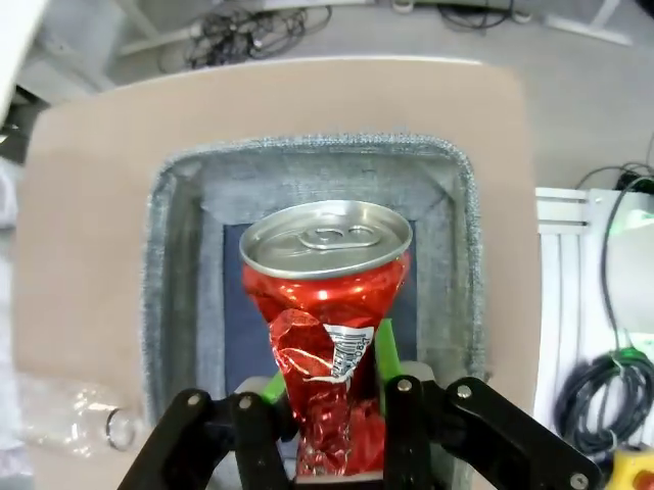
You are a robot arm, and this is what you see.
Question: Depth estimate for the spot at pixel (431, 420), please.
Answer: about 3.9 inches

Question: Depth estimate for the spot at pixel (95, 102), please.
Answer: about 14.3 inches

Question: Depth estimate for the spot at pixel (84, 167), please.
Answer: about 13.8 inches

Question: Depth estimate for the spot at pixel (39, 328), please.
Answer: about 13.3 inches

